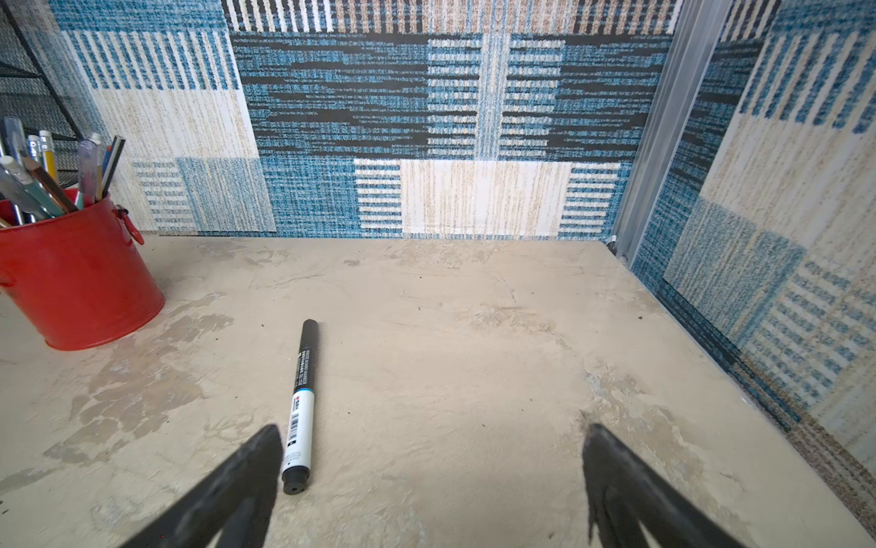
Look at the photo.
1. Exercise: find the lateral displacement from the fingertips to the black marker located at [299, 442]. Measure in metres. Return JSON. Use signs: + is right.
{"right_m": -0.092}
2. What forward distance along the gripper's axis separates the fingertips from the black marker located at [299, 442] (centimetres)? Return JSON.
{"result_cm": 7.5}
